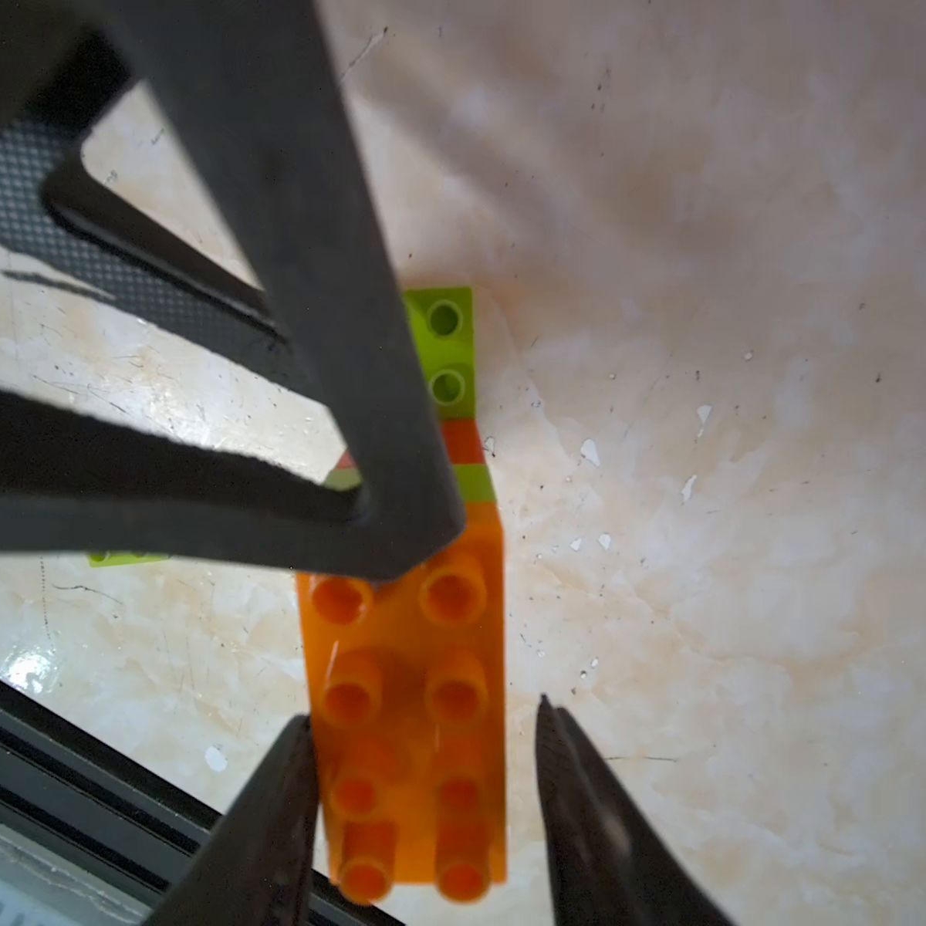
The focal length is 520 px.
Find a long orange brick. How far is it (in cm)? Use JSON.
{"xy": [409, 721], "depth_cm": 8.3}
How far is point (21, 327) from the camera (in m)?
0.197
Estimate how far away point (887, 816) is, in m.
0.236
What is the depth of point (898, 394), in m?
0.190
